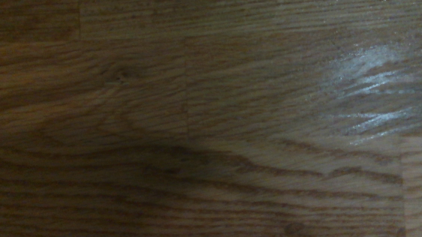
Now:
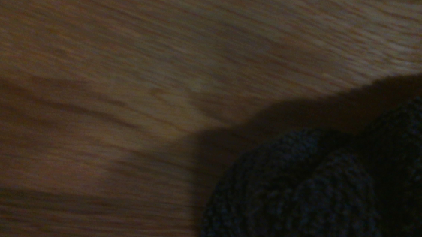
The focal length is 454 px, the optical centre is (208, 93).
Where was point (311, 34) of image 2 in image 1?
out of view
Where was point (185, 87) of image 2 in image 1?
out of view
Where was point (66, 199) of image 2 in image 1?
out of view
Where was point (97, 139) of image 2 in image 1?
out of view
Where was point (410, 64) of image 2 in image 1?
out of view
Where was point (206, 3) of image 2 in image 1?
out of view
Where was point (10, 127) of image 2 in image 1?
out of view
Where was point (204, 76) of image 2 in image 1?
out of view
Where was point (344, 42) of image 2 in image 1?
out of view
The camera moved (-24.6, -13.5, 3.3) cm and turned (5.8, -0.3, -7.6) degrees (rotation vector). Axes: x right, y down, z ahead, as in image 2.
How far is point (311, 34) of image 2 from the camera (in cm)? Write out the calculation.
Match in image 1: out of view, so can't triangulate
Depth ~ 23.1 cm
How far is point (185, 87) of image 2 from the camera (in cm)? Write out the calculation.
Match in image 1: out of view, so can't triangulate
Depth ~ 22.8 cm
